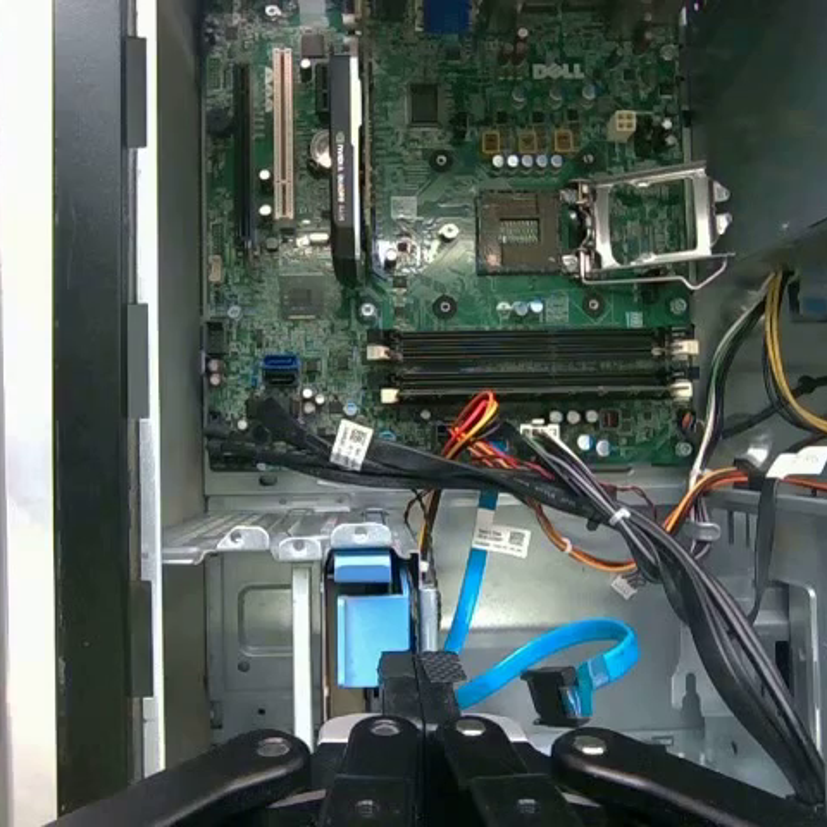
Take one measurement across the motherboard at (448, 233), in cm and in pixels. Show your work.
Physical size ≈ 24.4 cm
Endpoints: (205, 233), (693, 233)
Size in pixels = 693 − 205 = 488 px
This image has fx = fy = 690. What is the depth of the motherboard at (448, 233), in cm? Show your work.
Depth = focal length × physical size ÷ size in pixels = 690 × 24.4 ÷ 488 = 34.5 cm
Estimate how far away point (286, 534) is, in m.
0.207
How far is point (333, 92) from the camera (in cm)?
27.9
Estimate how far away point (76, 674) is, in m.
0.181
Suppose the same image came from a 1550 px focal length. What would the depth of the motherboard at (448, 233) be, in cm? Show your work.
Depth = focal length × physical size ÷ size in pixels = 1550 × 24.4 ÷ 488 = 77.5 cm
